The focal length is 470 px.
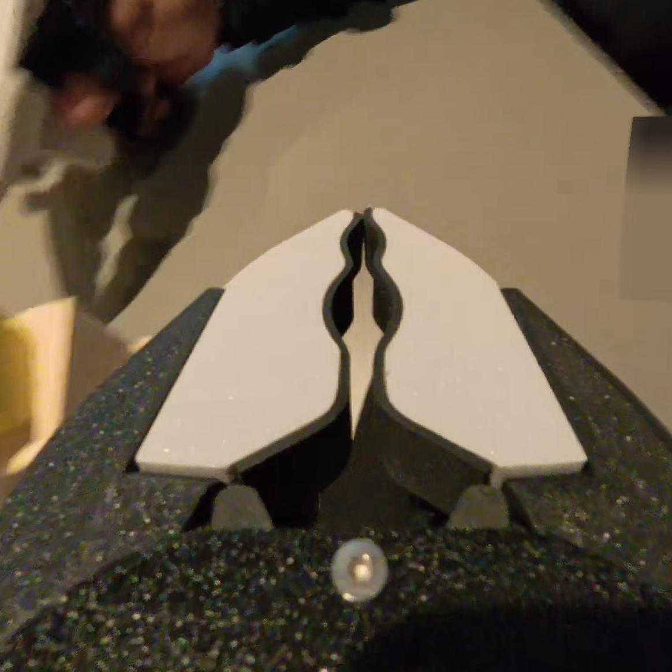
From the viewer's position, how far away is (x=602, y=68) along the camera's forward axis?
9.31 inches

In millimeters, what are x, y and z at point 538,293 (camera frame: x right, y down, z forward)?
(87, -20, 195)

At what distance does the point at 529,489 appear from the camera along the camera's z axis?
0.065m

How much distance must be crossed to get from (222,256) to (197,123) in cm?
10.2

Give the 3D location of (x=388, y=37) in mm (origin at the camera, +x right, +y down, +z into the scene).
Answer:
(35, -198, 276)

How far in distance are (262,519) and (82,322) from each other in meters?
0.090

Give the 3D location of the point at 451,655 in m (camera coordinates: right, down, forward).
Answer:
(0.011, 0.029, 0.050)

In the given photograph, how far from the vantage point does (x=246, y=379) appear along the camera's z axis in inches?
3.16

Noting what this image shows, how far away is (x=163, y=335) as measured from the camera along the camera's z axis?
0.088 m

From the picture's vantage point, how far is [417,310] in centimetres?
9.1

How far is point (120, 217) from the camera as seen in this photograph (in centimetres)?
24.9

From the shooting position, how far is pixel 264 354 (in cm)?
8.4

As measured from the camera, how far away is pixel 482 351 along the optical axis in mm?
83

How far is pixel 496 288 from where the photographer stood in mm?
97

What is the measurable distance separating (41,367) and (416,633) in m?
0.104
